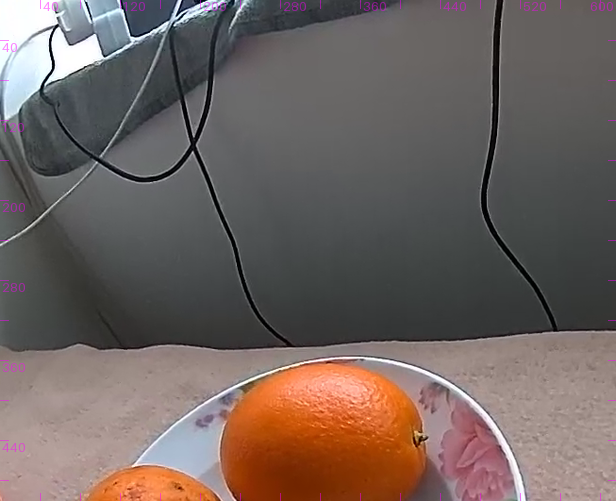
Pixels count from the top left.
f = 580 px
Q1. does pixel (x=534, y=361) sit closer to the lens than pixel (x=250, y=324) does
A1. yes

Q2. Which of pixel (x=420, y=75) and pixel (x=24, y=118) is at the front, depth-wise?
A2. pixel (x=420, y=75)

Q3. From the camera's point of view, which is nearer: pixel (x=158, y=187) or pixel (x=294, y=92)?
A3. pixel (x=294, y=92)

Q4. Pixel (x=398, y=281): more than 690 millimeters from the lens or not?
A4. no

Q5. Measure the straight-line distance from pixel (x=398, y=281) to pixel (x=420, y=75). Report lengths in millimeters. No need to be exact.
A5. approx. 162 millimeters

